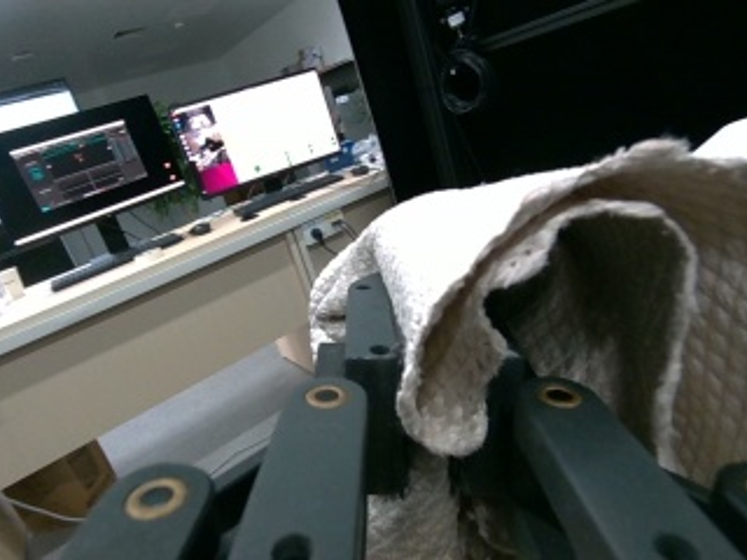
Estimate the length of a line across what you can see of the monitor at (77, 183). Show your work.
Actual span: about 34.9 cm
Opposite edges: (56, 120), (90, 222)
Span in pixels = sqrt((90 - 56)^2 + (222 - 120)^2) = 108 px
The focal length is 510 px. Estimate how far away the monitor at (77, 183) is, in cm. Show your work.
Distance = focal length * actual span / span in pixels = 510 * 34.9 / 108 = 164.8 cm
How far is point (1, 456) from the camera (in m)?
1.381
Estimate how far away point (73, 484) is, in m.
1.695
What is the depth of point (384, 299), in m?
0.098
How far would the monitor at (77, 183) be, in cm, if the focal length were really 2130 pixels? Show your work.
Distance = focal length * actual span / span in pixels = 2130 * 34.9 / 108 = 688.3 cm
